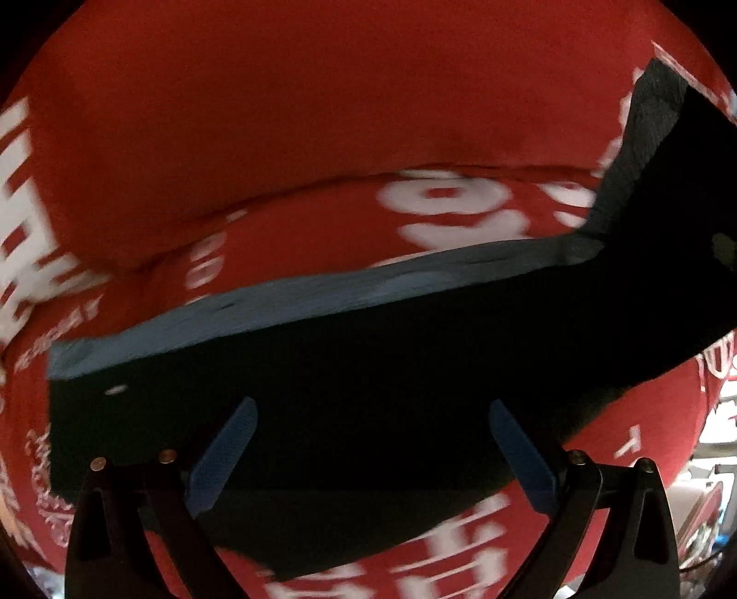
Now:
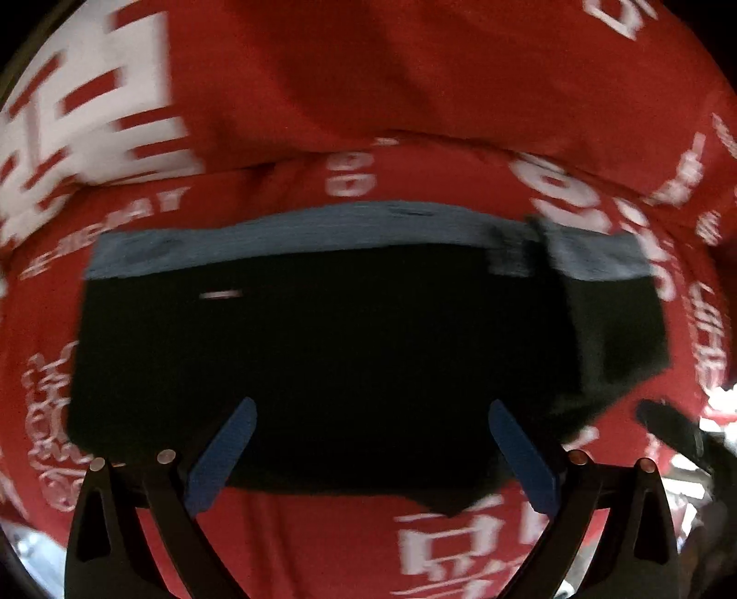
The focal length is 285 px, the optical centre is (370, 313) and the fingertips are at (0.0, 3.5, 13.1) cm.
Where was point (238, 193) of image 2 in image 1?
[133, 296]
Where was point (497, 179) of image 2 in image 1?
[359, 216]
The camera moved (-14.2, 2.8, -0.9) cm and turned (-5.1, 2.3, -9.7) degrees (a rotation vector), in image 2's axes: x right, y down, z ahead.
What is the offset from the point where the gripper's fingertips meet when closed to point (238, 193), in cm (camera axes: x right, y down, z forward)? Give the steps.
In image 1: (133, 296)
Lens distortion: too large to triangulate
Depth: about 23.2 cm
Right of the camera: about -12.6 cm
Down from the camera: about -11.4 cm
From the fingertips = (right, down, depth) - fingertips = (-12.6, -11.4, 23.2) - (0.0, 3.5, 13.1) = (-12.6, -14.9, 10.1) cm
Between the fingers? no
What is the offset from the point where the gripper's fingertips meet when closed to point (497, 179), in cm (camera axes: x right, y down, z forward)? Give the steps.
In image 1: (359, 216)
Lens distortion: too large to triangulate
Depth: about 25.5 cm
Right of the camera: about 13.4 cm
Down from the camera: about -14.2 cm
From the fingertips = (right, down, depth) - fingertips = (13.4, -14.2, 25.5) - (0.0, 3.5, 13.1) = (13.4, -17.7, 12.4) cm
Between the fingers? no
